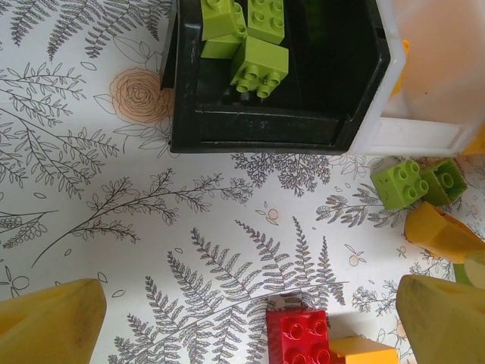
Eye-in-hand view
Question: Would the lime-green plastic brick at (x=399, y=186) survive a crop that discards everything to the right of the gripper?
(A) yes (B) no
Answer: (B) no

Question: In a photo editor, should I drag the lime-green plastic brick at (x=399, y=186) left or right to bring it horizontally closer to the red lego at (x=297, y=331)?
(A) right (B) left
Answer: (B) left

